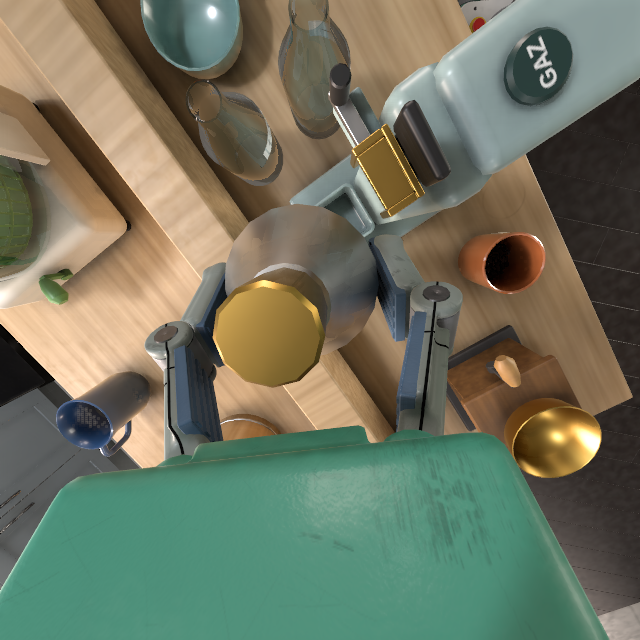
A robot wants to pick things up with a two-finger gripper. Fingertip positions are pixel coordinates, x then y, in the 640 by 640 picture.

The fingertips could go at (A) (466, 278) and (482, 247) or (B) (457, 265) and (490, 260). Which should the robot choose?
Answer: B

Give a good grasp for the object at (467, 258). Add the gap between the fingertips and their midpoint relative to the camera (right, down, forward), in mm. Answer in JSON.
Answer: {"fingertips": [[481, 291], [492, 230]], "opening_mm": 90, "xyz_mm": [250, -88, 436]}

